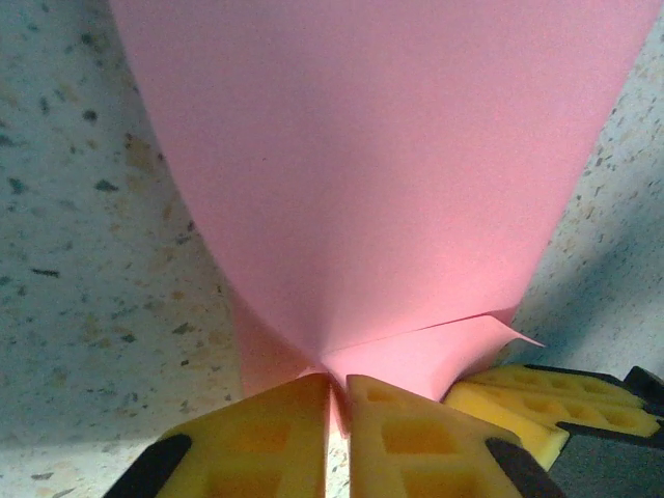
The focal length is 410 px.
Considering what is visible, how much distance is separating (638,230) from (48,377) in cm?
20.5

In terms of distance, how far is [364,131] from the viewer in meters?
0.072

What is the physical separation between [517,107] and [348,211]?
0.047 meters

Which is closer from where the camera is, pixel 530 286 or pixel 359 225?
pixel 359 225

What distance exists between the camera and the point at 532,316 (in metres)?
0.155

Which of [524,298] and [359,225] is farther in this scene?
[524,298]

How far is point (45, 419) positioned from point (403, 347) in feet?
0.274

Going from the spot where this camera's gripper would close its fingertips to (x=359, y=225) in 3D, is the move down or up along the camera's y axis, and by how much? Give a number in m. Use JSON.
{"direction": "up", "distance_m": 0.039}

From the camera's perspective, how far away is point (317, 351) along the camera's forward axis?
96 mm

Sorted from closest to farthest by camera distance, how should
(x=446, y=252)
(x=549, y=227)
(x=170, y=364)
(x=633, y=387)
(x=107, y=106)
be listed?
(x=107, y=106), (x=170, y=364), (x=446, y=252), (x=549, y=227), (x=633, y=387)

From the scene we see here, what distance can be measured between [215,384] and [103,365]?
0.023m

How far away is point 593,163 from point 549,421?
0.261 ft

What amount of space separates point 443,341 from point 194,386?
0.252 ft

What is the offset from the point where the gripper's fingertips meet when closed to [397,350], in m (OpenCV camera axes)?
(0.017, -0.005, 0.021)

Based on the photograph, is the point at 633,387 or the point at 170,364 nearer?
the point at 170,364

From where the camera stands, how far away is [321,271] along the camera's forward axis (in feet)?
0.275

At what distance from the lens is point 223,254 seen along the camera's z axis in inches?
2.75

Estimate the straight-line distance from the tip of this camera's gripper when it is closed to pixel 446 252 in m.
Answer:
0.044

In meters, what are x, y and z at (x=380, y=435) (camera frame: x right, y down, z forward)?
(0.008, 0.030, 0.065)

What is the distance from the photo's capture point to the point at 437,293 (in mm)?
110

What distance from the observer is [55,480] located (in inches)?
2.97

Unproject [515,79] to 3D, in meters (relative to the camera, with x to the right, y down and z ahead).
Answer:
(0.039, -0.036, 0.085)

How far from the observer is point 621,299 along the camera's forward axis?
0.204m

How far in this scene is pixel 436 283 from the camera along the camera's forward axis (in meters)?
0.107

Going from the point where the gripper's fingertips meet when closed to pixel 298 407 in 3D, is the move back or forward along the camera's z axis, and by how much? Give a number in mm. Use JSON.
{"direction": "back", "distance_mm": 19}

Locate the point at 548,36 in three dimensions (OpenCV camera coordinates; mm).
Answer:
(45, -44, 84)

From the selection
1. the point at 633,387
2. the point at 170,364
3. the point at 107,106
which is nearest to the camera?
the point at 107,106
